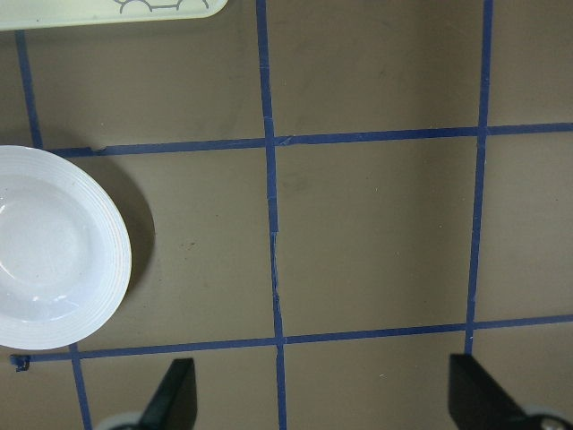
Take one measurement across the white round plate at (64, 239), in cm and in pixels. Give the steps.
Real size ≈ 20.8 cm
Opposite edges: (65, 159), (65, 345)
Size in pixels = 345 - 159 = 186 px
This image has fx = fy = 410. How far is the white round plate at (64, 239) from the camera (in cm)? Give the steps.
Distance from the camera = focal length * real size / size in pixels = 410 * 20.8 / 186 = 45.8 cm
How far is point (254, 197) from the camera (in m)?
0.466
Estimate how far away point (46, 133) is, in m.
0.437
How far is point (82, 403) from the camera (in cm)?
51.2
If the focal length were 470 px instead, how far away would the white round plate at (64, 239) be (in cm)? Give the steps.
Distance from the camera = focal length * real size / size in pixels = 470 * 20.8 / 186 = 52.6 cm
